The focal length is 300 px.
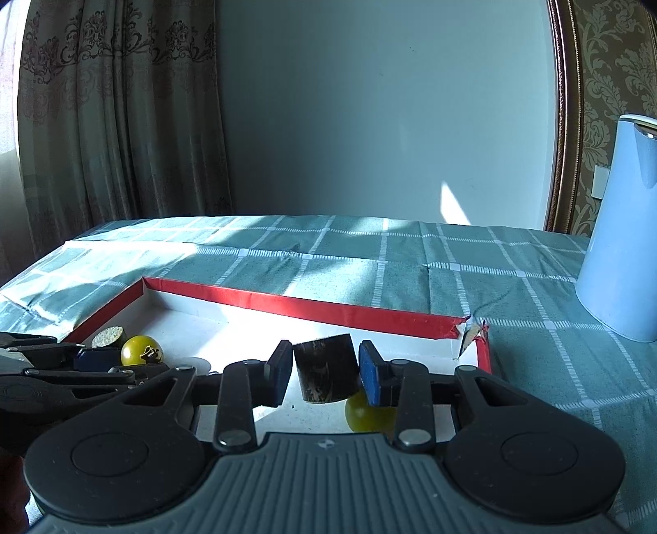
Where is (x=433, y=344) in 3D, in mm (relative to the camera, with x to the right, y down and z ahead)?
(80, 52, 214)

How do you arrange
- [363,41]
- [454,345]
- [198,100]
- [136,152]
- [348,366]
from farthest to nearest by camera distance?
[198,100]
[136,152]
[363,41]
[454,345]
[348,366]

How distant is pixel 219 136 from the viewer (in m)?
1.145

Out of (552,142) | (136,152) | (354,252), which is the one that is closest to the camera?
(354,252)

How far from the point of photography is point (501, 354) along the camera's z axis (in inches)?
8.47

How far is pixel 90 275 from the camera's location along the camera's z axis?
0.370 metres

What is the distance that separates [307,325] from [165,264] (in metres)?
0.258

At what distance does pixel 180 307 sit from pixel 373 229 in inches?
12.15

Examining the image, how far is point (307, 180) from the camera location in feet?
3.564

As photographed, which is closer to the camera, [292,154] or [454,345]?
[454,345]

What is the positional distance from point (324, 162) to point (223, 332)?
0.893 meters

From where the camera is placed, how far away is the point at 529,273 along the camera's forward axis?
329mm

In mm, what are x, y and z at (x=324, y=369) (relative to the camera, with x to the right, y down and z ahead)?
(0, 42, 131)

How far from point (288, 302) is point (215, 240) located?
26.4 cm

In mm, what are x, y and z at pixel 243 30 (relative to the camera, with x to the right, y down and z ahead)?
(-323, -967, 907)

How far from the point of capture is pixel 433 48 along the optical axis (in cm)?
69.2

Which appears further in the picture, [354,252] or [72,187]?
[72,187]

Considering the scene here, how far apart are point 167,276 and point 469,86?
2.934 ft

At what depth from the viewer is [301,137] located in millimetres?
1022

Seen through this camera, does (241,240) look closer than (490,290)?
No

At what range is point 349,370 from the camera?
13.1 cm

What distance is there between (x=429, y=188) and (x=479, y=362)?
82.5cm

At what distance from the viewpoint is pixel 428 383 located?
0.260ft
